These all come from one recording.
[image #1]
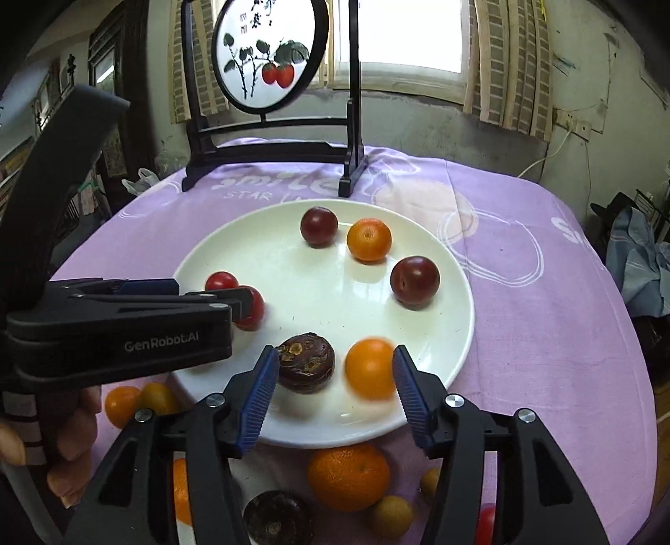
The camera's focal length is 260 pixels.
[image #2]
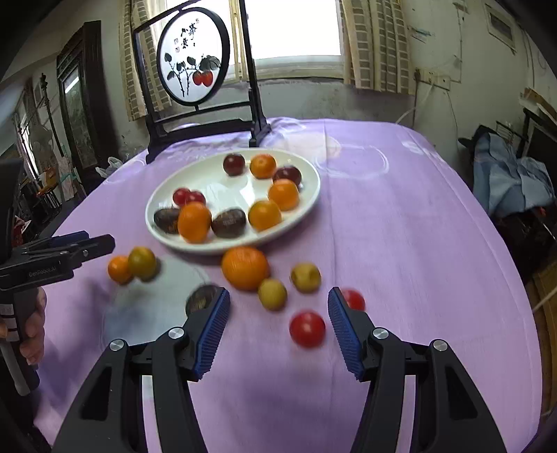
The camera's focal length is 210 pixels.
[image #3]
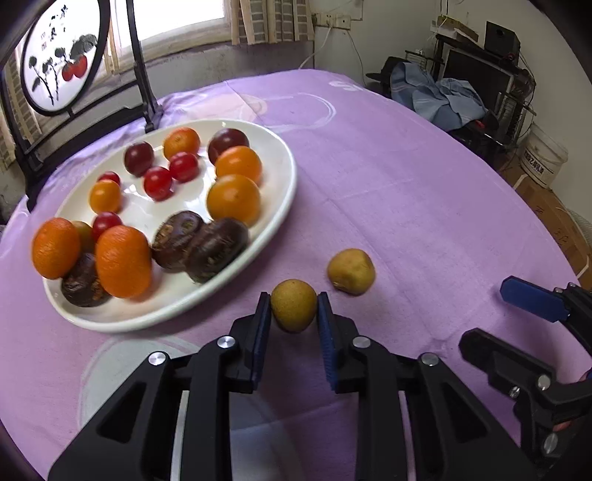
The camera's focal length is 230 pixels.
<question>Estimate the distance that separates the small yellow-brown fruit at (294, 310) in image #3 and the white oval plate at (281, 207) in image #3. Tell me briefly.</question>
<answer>Roughly 2.4 inches.</answer>
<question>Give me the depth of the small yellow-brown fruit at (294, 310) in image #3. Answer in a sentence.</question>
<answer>The small yellow-brown fruit at (294, 310) in image #3 sits about 4.3 inches away.</answer>
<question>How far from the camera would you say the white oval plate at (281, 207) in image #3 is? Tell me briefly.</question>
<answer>Close to 5.3 inches.</answer>
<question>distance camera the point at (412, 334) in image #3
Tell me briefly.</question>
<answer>About 4.5 inches from the camera.</answer>
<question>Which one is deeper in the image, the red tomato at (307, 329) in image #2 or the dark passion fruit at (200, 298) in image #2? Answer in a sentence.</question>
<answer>That's the dark passion fruit.</answer>
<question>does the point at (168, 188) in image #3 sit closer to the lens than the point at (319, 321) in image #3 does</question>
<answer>no</answer>
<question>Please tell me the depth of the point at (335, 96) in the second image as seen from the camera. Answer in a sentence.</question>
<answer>It's about 35.1 inches away.</answer>
